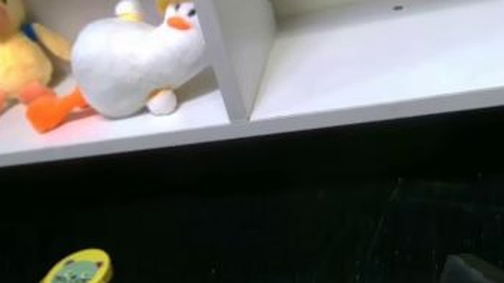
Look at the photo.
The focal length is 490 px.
Q: lateral offset of the yellow plush duck @ (9,57) from the end effector's fingertips. Reply in plain English.
Answer: For the yellow plush duck @ (9,57): 8.1 inches left.
Hey, is the white goose plush @ (138,58) within 6 inches of your fingertips right now? Reply YES or NO.
Answer: NO.
Would the gripper still be short of the yellow plush duck @ (9,57) after advancing 8 inches in the direction it points? Reply YES or NO.
Answer: YES.
